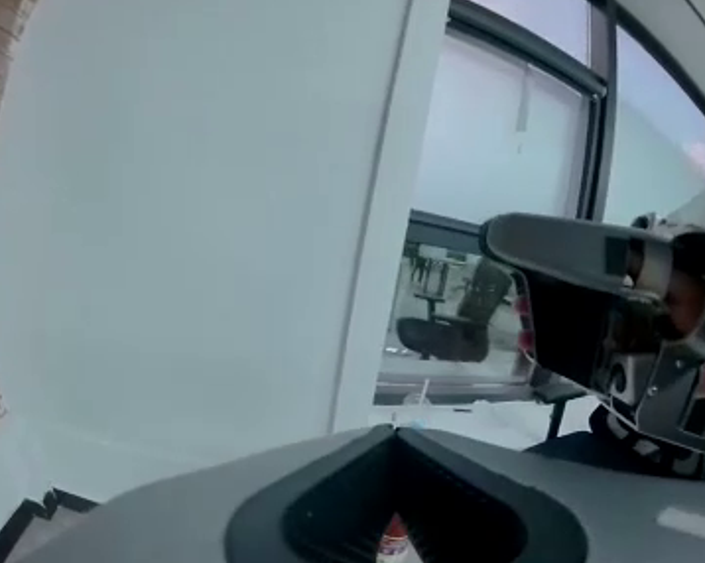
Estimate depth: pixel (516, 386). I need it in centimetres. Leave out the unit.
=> 122.4
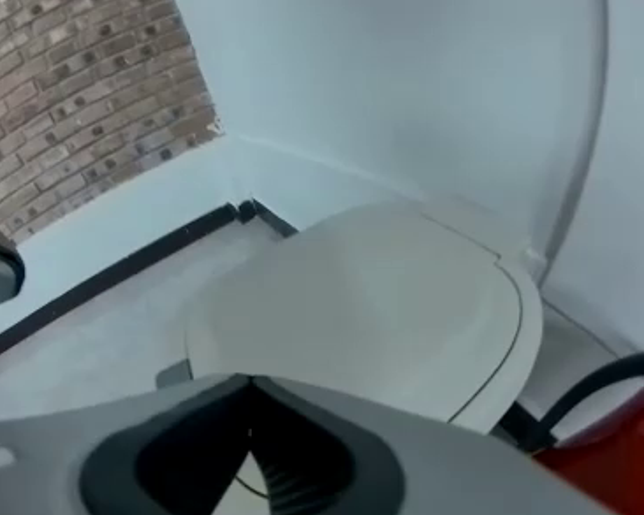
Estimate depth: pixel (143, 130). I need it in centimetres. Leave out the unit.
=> 72.8
